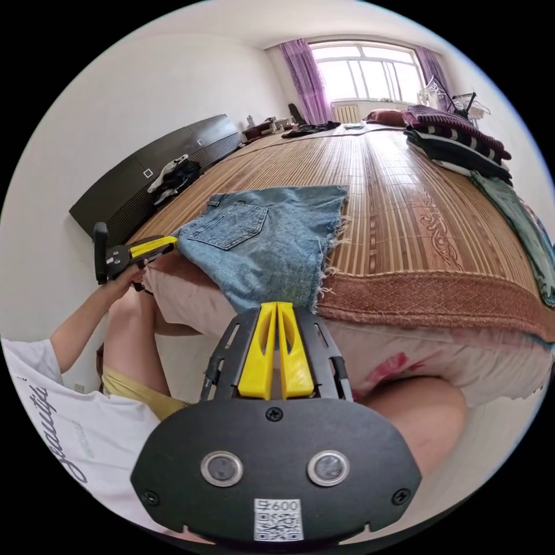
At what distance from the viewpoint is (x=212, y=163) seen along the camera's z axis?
6.148ft

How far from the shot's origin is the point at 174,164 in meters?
1.076

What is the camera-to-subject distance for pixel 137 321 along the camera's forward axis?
492 millimetres

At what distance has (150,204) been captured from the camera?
1.354 meters
